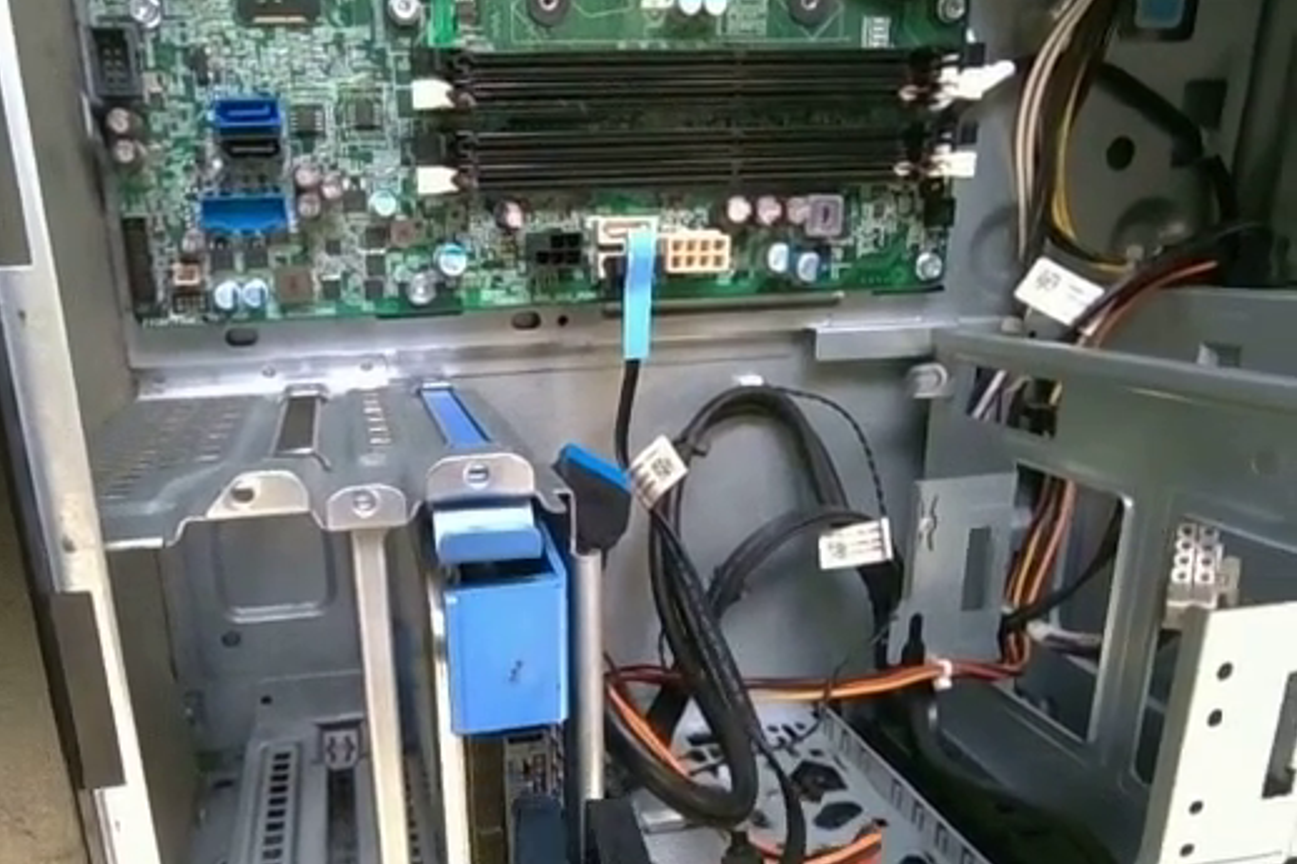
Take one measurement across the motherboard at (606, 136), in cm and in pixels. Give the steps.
Actual span: about 23.8 cm
Edges: (98, 136), (962, 136)
Apparent span = 962 - 98 = 864 px
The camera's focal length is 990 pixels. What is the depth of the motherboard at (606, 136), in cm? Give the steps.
Distance = focal length * actual span / apparent span = 990 * 23.8 / 864 = 27.3 cm
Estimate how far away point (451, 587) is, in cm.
16.4
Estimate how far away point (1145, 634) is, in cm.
24.4
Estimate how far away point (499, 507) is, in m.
0.160
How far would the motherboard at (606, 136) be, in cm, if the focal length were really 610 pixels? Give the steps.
Distance = focal length * actual span / apparent span = 610 * 23.8 / 864 = 16.8 cm
